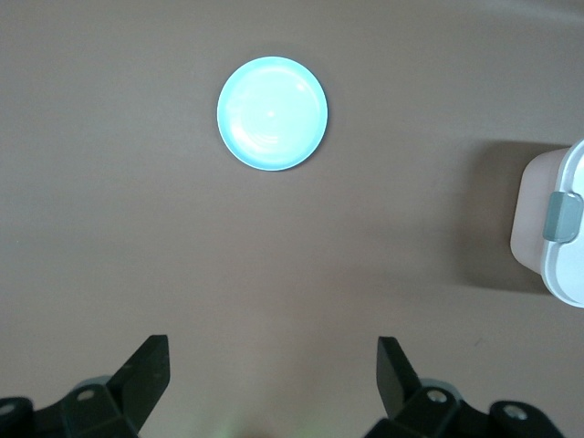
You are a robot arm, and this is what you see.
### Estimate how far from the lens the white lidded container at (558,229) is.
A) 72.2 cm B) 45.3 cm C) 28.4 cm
B) 45.3 cm

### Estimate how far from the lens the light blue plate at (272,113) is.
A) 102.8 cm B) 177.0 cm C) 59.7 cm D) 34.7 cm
C) 59.7 cm

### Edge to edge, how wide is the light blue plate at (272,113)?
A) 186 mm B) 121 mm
A) 186 mm

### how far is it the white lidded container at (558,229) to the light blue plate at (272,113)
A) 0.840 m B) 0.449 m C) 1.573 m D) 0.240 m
B) 0.449 m

